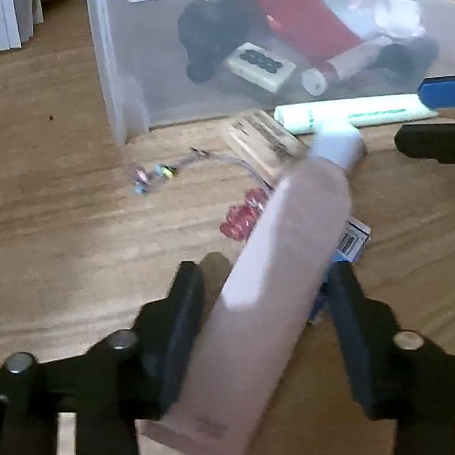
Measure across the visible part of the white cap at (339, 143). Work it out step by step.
True span: about 2.6 cm
Endpoints: (316, 131), (363, 155)
Span in the image = sqrt((363 - 316)^2 + (155 - 131)^2) = 53 px
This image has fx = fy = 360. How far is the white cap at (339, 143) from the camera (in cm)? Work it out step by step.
Depth = focal length * true span / span in the image = 360 * 2.6 / 53 = 17.7 cm
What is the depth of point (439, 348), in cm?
7.2
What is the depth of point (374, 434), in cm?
10.1
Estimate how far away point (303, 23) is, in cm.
15.0
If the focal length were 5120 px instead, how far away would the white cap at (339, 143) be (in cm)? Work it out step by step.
Depth = focal length * true span / span in the image = 5120 * 2.6 / 53 = 251.2 cm
